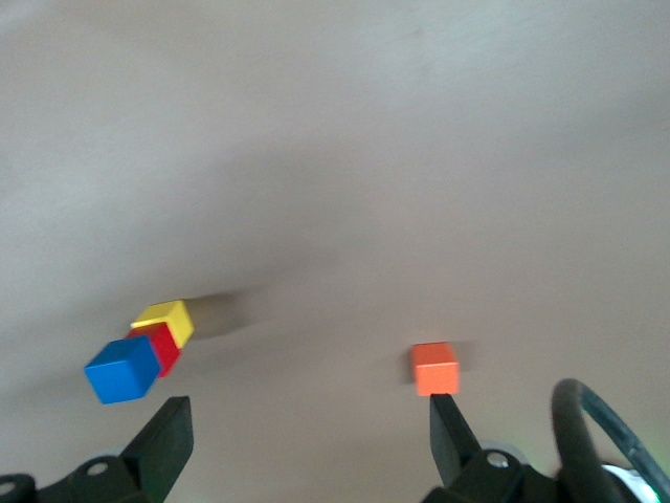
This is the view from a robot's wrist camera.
Prompt: How far off is the red block located at (162, 346) from the point at (605, 30), in cm? Reply in plain English.
Response: I get 61.2 centimeters.

Prompt: What's the range from the camera to the point at (198, 180), in cm? Reply in plain English.
Response: It's 49.5 centimeters away.

Prompt: I want to know how far the red block located at (162, 346) is from the camera. Answer in cm. Reply in plain English.
Response: About 48.4 centimeters from the camera.

Prompt: Give me the range from the camera to the point at (632, 291). Answer in cm. Reply in plain English.
Response: Approximately 53.8 centimeters.

Prompt: What's the as-the-crow-flies distance from the point at (328, 131) to the point at (412, 58), in cm? Reply in plain English.
Response: I get 12.2 centimeters.

Prompt: What distance separates the point at (328, 131) from the camera, in cm? Reply in plain English.
Response: 47.3 centimeters.

Prompt: Determine the distance from the point at (170, 27) to the point at (58, 182). Answer in cm. Reply in plain English.
Response: I get 23.6 centimeters.

Prompt: Range to the point at (170, 27), in cm? Reply in plain English.
Response: Maybe 43.7 centimeters.

